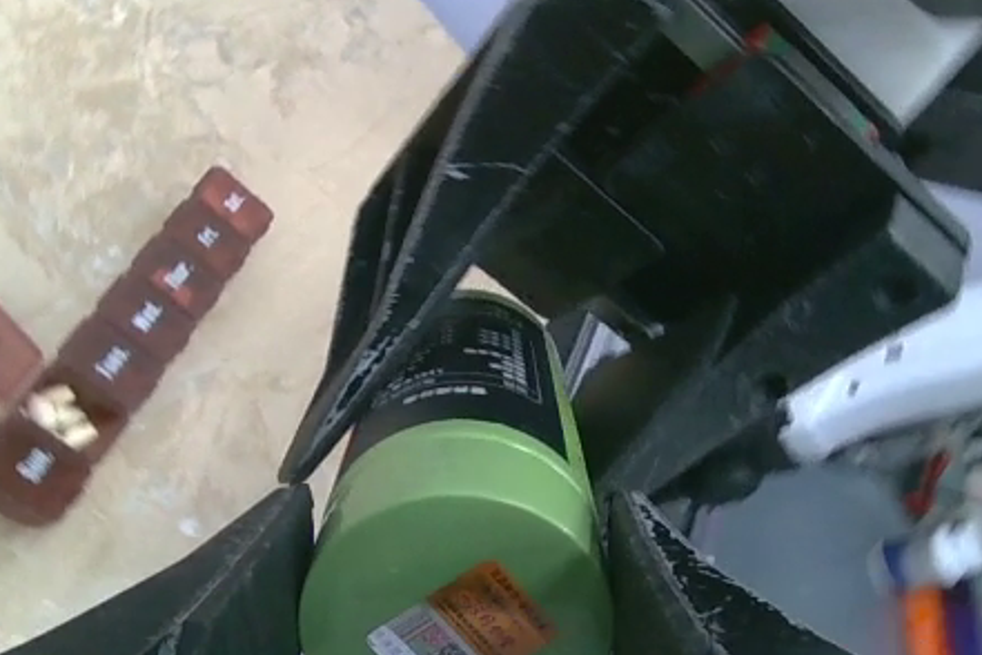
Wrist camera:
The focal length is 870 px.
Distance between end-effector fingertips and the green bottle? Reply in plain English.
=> About 0.022 m.
